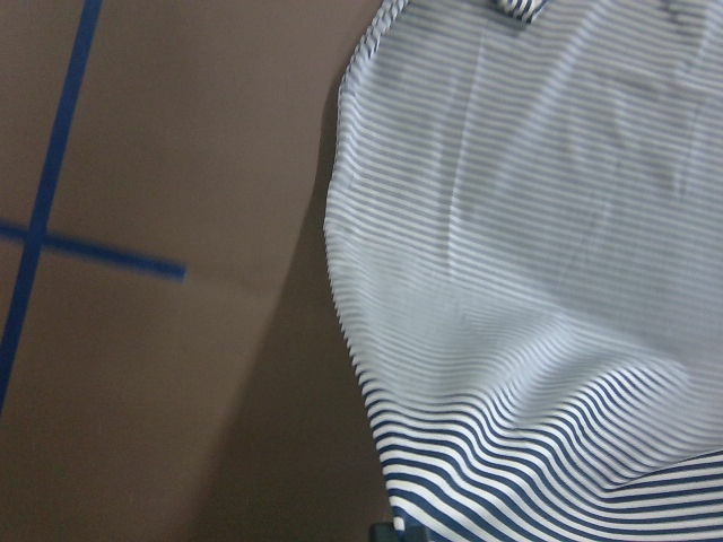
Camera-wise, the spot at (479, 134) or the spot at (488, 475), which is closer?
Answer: the spot at (488, 475)
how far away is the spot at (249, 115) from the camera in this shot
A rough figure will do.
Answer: 330mm
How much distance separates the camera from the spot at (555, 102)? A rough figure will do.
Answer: 355mm
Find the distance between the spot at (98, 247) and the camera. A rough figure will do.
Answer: 324mm
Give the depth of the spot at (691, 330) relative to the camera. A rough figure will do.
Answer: 364mm
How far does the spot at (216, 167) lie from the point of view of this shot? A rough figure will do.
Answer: 329mm
